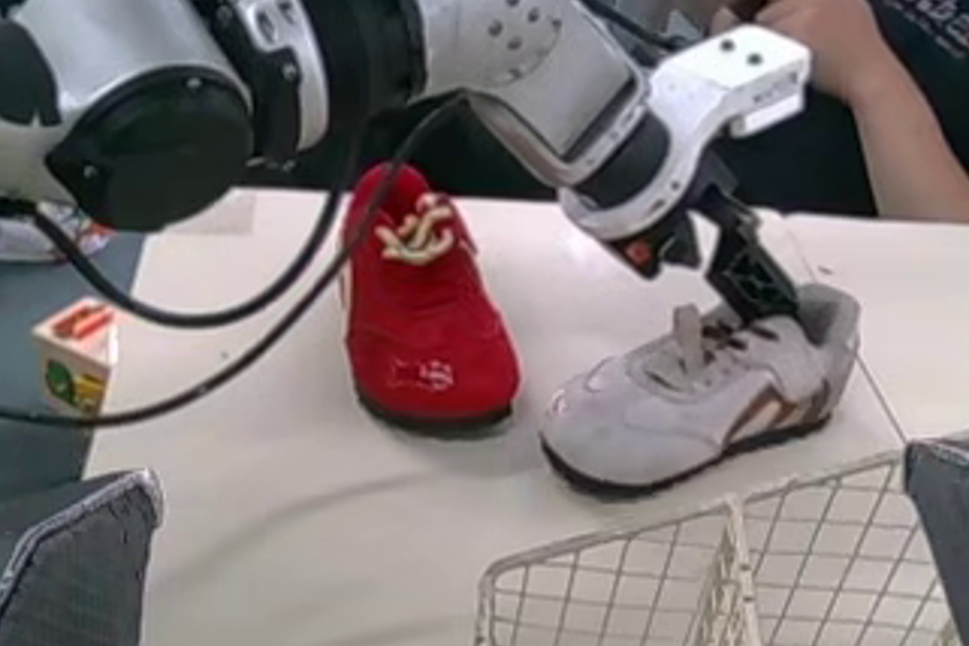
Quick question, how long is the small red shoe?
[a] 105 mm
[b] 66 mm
[a]
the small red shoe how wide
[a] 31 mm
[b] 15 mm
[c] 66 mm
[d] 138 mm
[c]
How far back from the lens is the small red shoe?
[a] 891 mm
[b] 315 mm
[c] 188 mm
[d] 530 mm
[d]
